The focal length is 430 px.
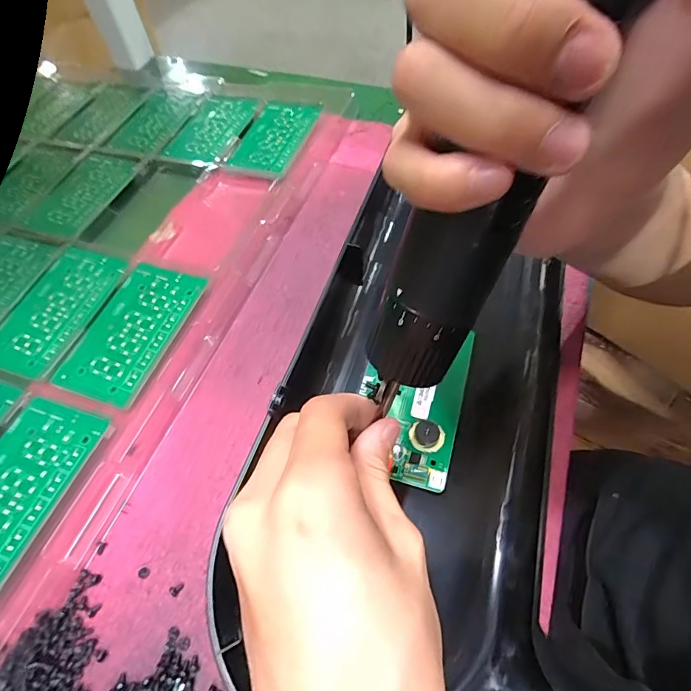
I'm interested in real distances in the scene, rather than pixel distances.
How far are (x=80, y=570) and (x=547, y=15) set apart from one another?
11.34 inches

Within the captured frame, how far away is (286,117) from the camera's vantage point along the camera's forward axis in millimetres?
423

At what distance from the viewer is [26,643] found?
0.205 meters

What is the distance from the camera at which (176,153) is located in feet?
1.347

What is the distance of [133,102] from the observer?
468 mm

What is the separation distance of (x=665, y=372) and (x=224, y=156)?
0.562 m

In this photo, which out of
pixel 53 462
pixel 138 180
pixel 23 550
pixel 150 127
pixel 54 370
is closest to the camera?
pixel 23 550

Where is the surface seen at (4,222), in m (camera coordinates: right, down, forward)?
(-0.297, -0.107, 0.373)

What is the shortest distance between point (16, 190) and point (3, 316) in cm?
15.8

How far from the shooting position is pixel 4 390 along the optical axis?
0.275 meters

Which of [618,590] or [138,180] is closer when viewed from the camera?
[618,590]

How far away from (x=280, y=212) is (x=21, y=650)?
31.3 centimetres

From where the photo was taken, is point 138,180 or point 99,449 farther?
point 138,180

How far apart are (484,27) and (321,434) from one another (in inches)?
4.68

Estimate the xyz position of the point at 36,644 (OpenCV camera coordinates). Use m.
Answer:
(-0.147, 0.142, 0.204)

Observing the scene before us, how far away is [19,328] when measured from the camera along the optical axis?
1.001 feet

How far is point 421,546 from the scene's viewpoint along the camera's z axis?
0.499 ft

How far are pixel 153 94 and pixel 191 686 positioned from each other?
1.757ft

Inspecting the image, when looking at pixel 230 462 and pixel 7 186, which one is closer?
pixel 230 462

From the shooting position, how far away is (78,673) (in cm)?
19.8

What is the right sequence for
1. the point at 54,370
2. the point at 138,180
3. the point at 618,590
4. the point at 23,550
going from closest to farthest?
the point at 23,550, the point at 54,370, the point at 618,590, the point at 138,180

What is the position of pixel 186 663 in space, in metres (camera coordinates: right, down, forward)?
(-0.074, 0.147, 0.199)

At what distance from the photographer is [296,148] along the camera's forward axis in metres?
0.401
